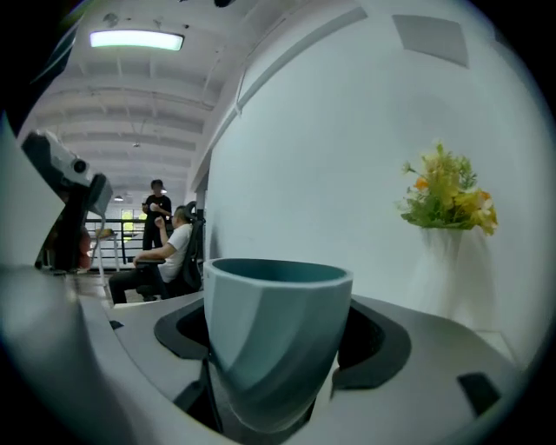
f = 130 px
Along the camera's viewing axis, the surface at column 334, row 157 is 0.39 meters out.
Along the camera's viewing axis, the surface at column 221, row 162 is 1.32 meters out.
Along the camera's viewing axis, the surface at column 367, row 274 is 0.30 meters out.
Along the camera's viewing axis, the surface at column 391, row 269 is 0.26 meters out.
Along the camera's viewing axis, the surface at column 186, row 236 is 1.01 meters out.
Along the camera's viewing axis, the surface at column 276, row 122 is 0.61 meters out.
